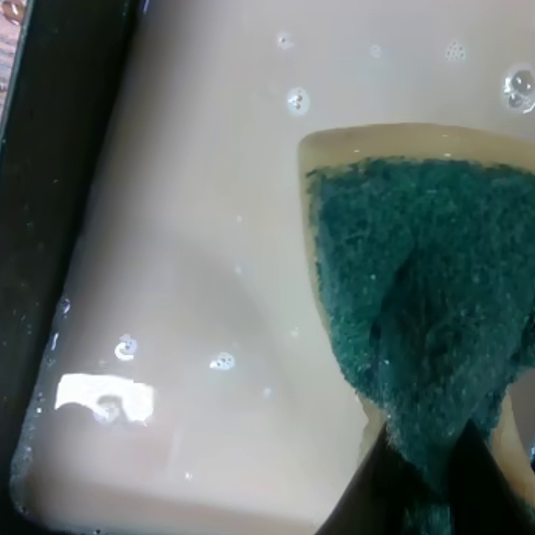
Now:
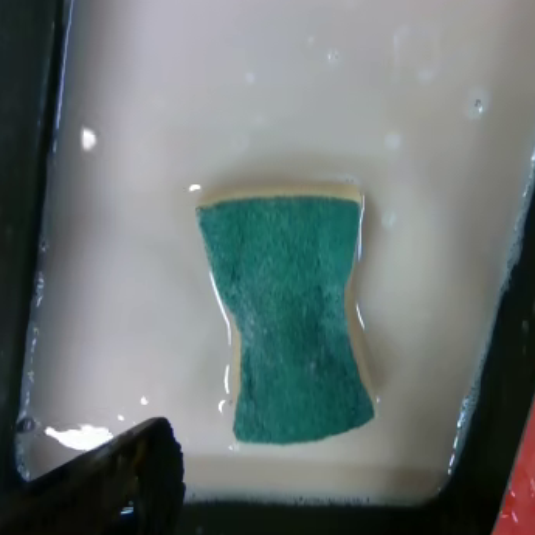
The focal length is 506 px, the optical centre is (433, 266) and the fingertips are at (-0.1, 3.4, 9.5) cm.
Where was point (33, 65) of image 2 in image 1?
[94, 58]
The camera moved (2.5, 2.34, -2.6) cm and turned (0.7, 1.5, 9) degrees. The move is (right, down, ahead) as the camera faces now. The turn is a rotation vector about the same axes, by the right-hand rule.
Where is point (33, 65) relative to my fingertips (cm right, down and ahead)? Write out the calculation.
Same point in image 1: (94, 58)
Lens distortion: small
With the camera's turn undone = (94, 58) rotated by (-0.7, -1.5, -9) degrees = (47, 119)
Disparity in y = 119 − 65 = 54 px
Pixels from centre = 119 − 266 = -147 px
Depth = (focal length × move down − pixels from centre × move ahead) ÷ disparity = (506 × 2.34 − (-147) × (-2.6)) ÷ 54 = (1184.04 − 382.2) ÷ 54 = 801.84 ÷ 54 = 14.8 cm
Right of the camera ≈ -11.9 cm
Down from the camera ≈ -6.0 cm
Offset = (right, down, depth) − fingertips = (-11.9, -6.0, 14.8) − (-0.1, 3.4, 9.5) = (-11.8, -9.4, 5.3) cm
Between the fingers? no
